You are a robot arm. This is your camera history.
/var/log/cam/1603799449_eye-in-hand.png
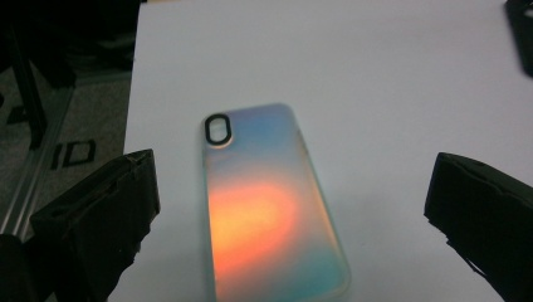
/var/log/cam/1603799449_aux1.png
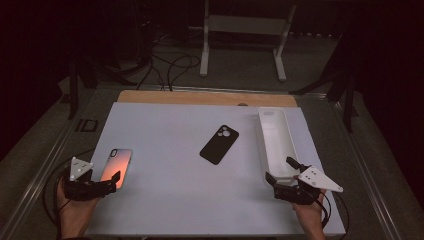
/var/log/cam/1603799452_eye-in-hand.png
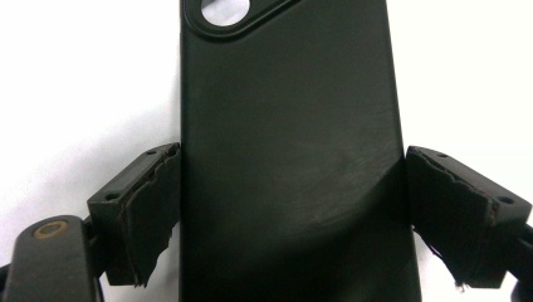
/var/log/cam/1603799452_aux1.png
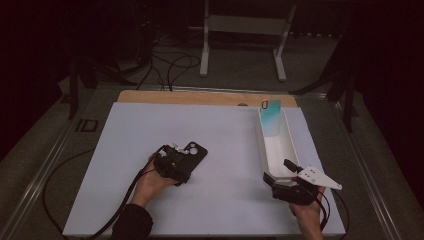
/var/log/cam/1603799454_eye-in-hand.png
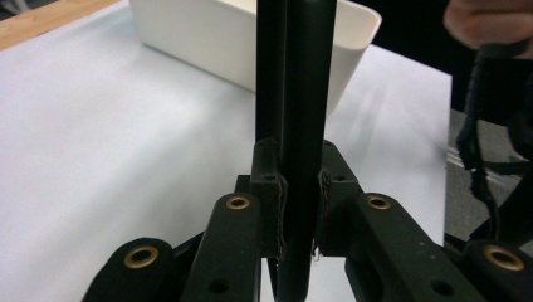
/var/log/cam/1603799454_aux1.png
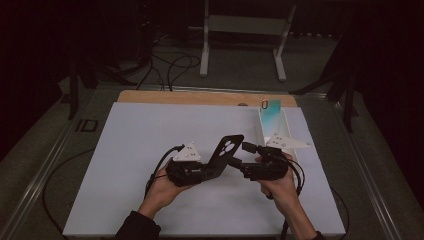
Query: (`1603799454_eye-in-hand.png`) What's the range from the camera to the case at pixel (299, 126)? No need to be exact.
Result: Its depth is about 0.07 m.
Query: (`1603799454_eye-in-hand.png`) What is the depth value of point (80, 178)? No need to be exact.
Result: 0.23 m from the camera.
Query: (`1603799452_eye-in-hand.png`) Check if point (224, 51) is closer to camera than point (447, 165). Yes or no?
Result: No
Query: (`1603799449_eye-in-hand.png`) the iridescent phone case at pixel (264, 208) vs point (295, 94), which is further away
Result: The farther one is point (295, 94).
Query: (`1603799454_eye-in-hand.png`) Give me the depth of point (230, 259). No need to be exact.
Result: It's about 0.05 m away.
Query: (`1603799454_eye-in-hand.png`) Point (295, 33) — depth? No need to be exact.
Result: I'd say 0.07 m.
